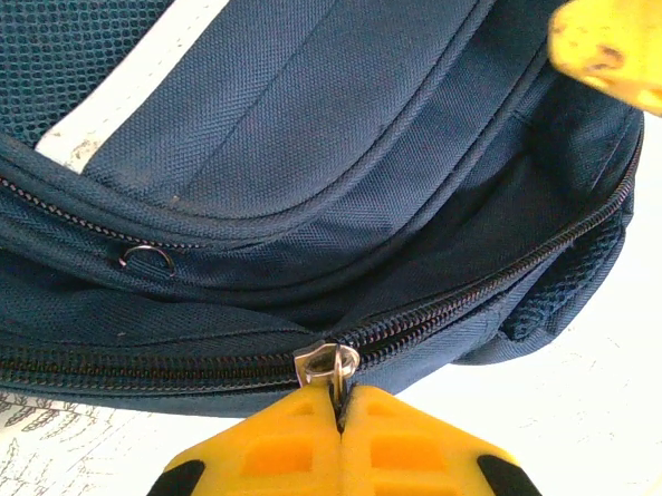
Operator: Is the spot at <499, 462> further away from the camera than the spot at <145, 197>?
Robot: No
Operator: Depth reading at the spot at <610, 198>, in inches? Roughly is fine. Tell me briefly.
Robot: Roughly 6 in.
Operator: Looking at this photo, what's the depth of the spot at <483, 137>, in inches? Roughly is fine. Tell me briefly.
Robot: Looks like 6 in.
